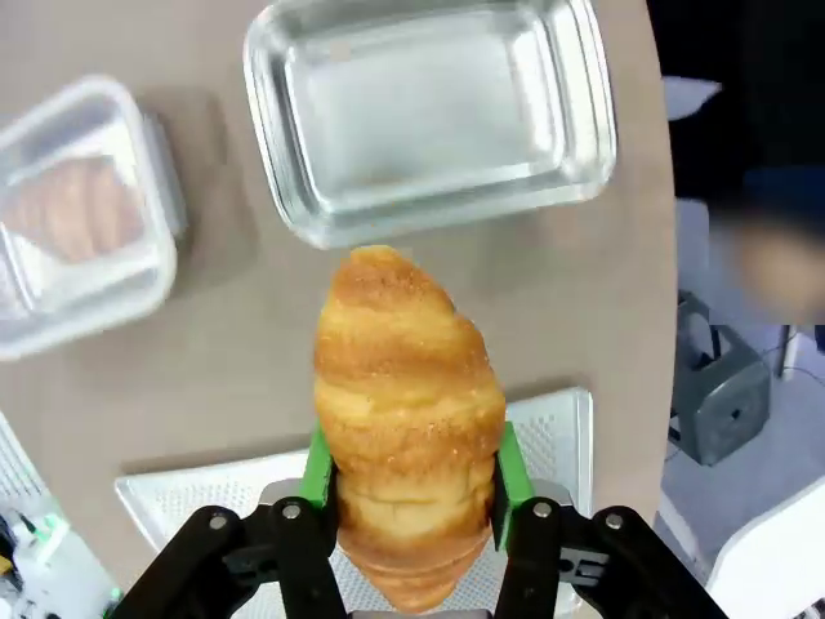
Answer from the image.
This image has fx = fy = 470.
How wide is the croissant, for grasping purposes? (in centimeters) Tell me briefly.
About 4.7 centimeters.
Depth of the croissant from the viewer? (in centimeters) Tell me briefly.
About 11.0 centimeters.
